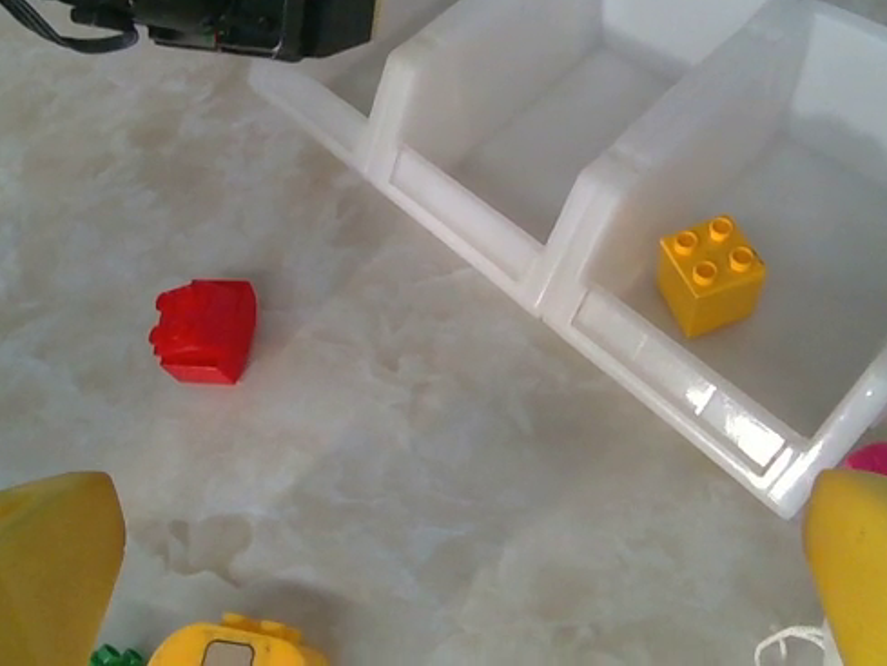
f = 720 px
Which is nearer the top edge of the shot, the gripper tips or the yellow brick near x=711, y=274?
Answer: the yellow brick near x=711, y=274
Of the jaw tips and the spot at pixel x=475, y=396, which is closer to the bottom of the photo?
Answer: the jaw tips
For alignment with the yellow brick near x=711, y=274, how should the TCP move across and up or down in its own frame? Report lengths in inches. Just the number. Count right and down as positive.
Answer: (4.0, 2.7)
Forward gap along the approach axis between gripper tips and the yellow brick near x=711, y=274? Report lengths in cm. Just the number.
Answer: 18.6
